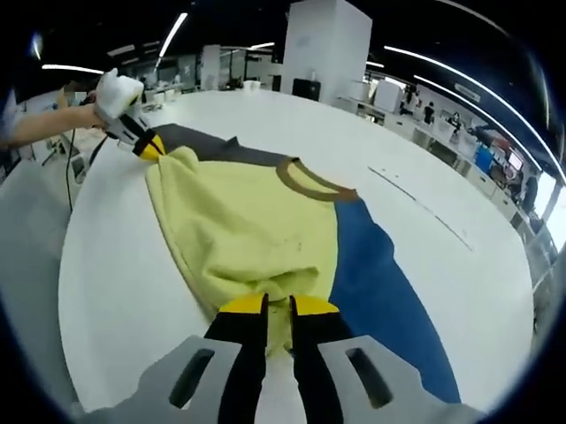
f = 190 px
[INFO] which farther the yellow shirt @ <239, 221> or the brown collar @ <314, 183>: brown collar
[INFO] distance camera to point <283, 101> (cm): 89.3
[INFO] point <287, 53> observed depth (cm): 232.6
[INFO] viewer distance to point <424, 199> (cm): 30.0
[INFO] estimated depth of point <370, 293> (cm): 14.8
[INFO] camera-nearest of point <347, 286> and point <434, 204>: point <347, 286>
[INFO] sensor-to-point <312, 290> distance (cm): 14.7
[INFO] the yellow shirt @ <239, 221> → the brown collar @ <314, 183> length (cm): 13.8
